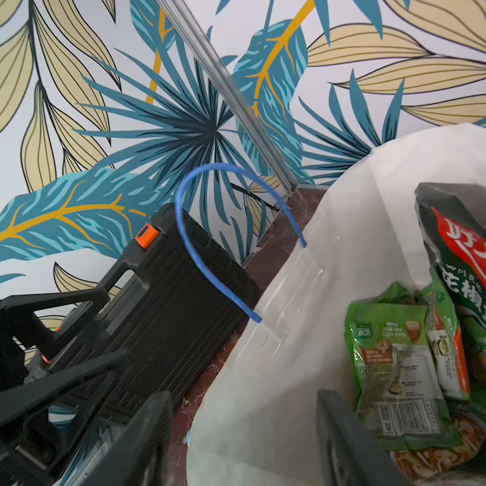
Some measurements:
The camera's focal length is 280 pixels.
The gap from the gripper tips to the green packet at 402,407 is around 31.0 centimeters.
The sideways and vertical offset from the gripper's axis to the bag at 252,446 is 0.9 centimeters to the right and 17.3 centimeters down.
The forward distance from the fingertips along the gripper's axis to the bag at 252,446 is 8.5 centimeters.
